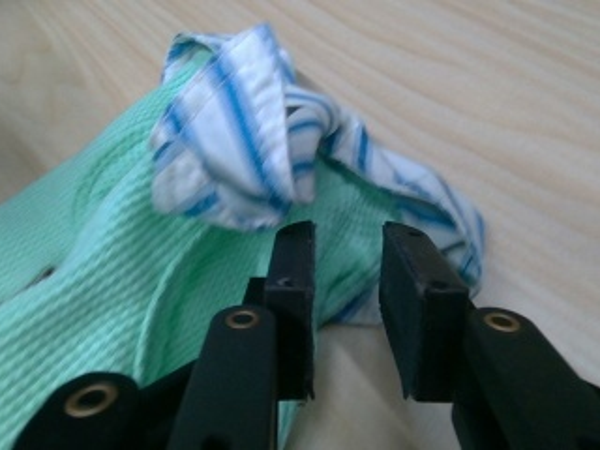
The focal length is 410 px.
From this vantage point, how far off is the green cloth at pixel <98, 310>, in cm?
9.6
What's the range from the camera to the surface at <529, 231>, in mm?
128
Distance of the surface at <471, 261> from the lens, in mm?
110
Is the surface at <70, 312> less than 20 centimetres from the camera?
yep
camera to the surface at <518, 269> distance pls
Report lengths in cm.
12.3
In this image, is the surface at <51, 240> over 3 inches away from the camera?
yep
